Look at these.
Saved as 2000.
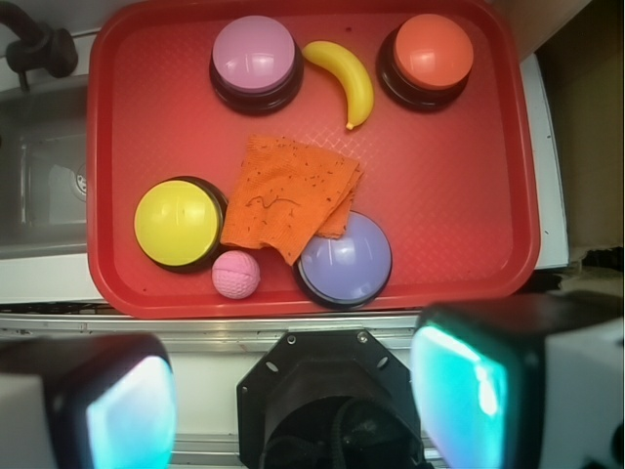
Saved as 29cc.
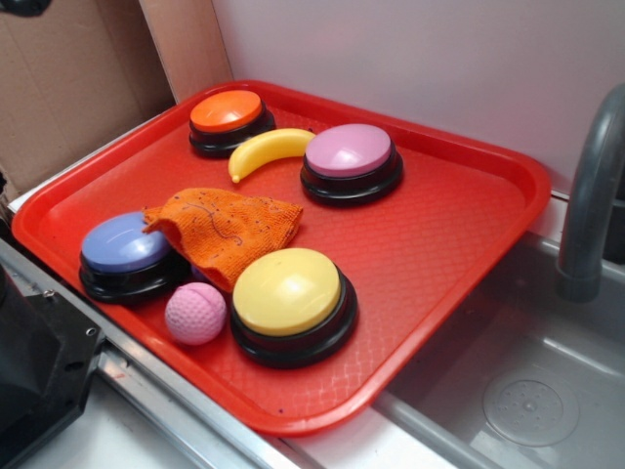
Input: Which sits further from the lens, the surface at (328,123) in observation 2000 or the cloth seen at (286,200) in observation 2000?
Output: the surface at (328,123) in observation 2000
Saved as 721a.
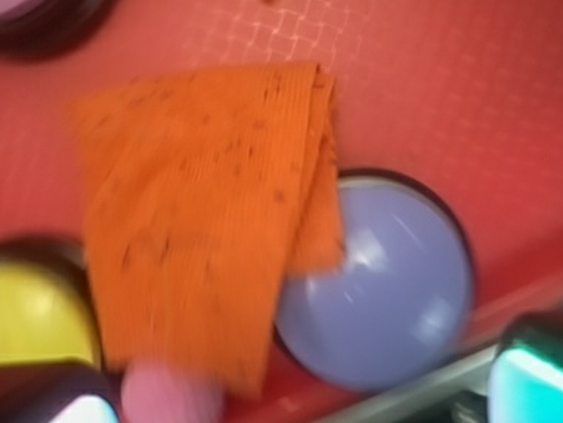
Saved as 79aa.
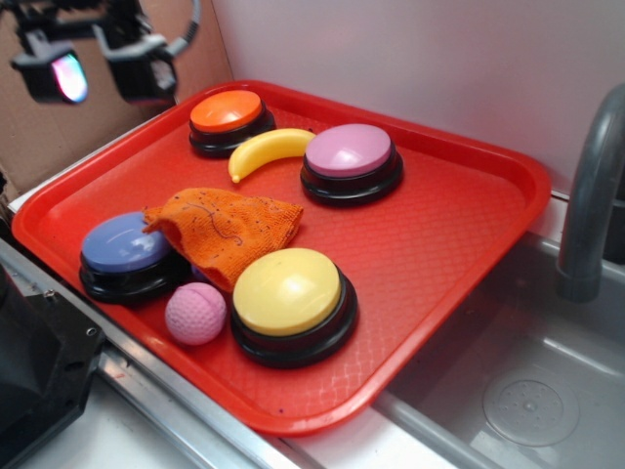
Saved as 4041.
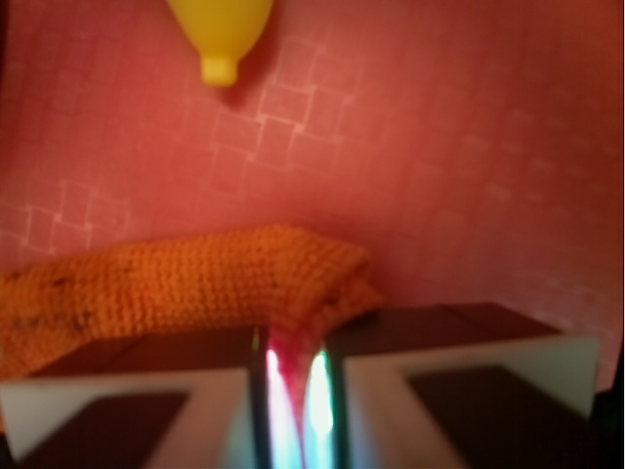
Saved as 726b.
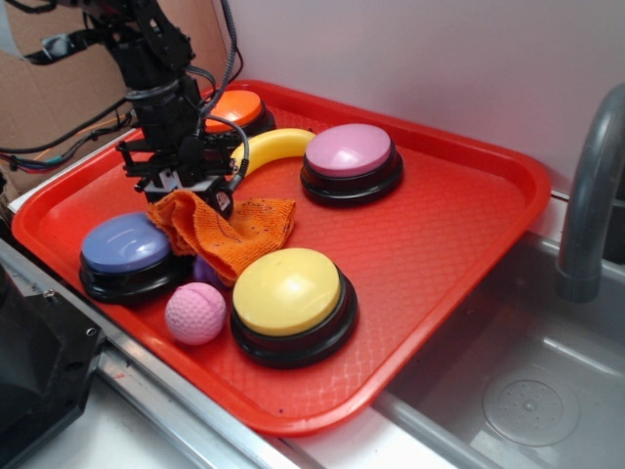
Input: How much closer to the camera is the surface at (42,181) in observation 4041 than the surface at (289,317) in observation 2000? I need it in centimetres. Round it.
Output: 21 cm
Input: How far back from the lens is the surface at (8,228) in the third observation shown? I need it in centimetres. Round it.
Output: about 21 cm
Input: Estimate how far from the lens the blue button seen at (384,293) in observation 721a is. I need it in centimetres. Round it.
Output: about 17 cm
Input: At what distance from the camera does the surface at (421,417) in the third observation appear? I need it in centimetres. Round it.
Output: about 20 cm
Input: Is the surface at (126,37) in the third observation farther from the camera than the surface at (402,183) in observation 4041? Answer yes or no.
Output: yes
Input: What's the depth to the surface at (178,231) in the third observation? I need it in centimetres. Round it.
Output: about 17 cm
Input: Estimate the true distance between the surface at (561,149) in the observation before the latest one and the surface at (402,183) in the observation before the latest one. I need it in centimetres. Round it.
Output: about 4 cm
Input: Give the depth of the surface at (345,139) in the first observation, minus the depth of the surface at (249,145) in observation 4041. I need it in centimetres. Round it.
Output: 22 cm
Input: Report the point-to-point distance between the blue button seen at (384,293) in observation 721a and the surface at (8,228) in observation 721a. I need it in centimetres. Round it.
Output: about 16 cm
